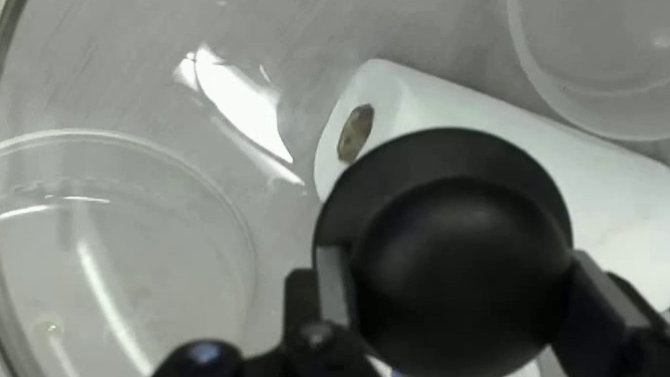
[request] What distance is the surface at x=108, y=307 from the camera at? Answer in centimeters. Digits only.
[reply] 54.6
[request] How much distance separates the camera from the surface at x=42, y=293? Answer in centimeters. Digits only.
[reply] 52.4
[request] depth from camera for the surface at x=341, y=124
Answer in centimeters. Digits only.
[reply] 51.0
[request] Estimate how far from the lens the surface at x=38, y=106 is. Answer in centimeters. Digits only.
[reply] 48.3
